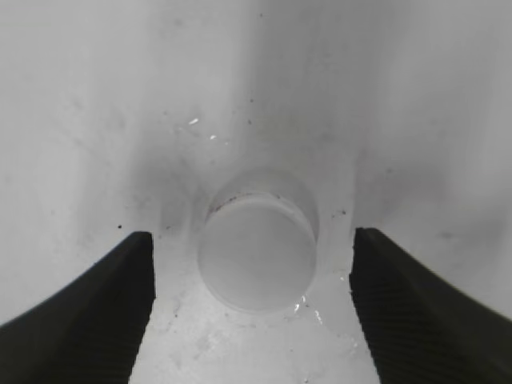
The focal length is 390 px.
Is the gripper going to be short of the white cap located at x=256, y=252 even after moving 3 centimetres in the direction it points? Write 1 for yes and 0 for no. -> 0
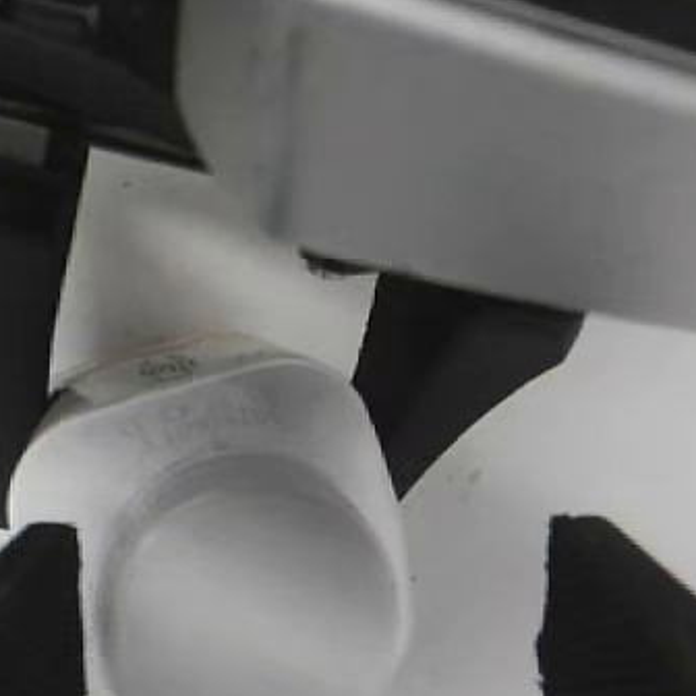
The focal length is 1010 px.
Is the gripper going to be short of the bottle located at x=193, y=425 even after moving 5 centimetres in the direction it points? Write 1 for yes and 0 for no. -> 0
